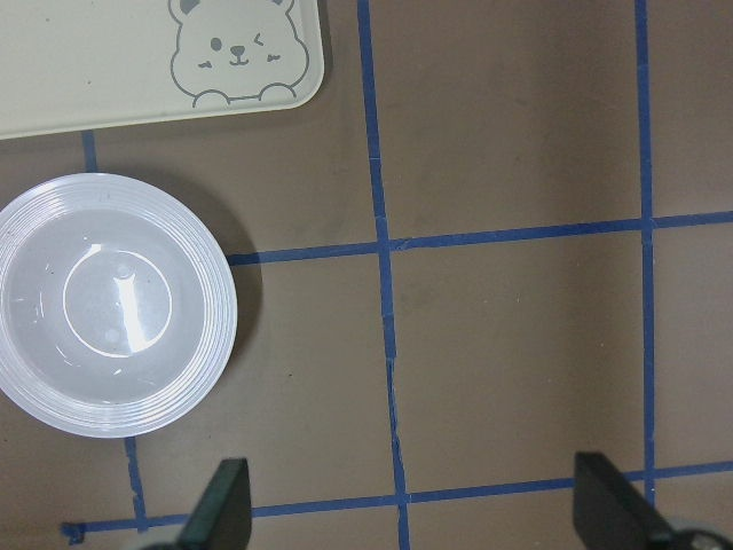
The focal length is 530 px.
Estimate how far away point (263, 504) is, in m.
0.50
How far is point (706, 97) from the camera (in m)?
0.46
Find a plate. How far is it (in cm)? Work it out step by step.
Pixel: (118, 297)
Edge pixels: (118, 175), (118, 437)
Apparent size = 437 - 175 = 262 px
Actual size ≈ 22.4 cm
Distance = focal length * actual size / apparent size = 530 * 22.4 / 262 = 45.3 cm
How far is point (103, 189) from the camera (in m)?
0.43
